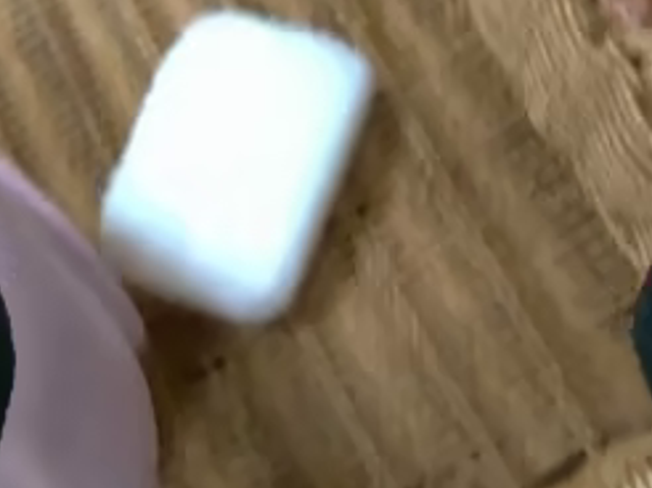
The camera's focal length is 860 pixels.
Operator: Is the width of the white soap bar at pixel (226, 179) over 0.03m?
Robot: Yes.
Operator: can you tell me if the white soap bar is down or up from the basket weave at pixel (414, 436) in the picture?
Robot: up
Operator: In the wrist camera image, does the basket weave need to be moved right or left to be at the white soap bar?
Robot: left
